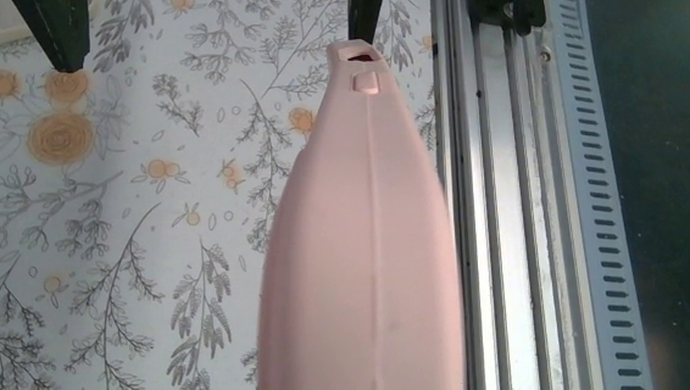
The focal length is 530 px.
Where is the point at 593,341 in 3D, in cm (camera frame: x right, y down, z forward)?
(17.6, 10.4, 37.6)

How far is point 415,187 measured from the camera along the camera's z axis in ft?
0.24

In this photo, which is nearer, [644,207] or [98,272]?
[98,272]

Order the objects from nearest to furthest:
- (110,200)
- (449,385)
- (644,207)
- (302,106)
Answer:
1. (449,385)
2. (110,200)
3. (302,106)
4. (644,207)

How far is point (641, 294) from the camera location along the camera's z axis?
39.7 cm

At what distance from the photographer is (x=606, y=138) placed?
43.9 cm

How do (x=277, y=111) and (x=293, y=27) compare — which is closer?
(x=277, y=111)

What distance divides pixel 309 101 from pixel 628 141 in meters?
0.27

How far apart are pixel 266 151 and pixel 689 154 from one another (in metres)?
0.36

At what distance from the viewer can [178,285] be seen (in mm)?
332

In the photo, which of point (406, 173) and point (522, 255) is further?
point (522, 255)

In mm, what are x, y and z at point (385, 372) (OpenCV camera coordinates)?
(5, 20, 62)

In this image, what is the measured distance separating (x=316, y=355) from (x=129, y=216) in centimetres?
30.7

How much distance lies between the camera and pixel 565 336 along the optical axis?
0.37 m

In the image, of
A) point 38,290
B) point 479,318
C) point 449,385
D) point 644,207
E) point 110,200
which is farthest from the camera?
point 644,207

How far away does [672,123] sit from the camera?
0.46 metres

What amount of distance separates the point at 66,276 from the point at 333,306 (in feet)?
1.01

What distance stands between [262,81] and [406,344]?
0.35 meters

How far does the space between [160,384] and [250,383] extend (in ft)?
0.17

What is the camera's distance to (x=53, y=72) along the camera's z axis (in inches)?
14.12

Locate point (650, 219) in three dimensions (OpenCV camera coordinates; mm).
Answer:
(245, 20, 421)

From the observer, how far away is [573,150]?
42.8 centimetres

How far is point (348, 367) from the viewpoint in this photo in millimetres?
62
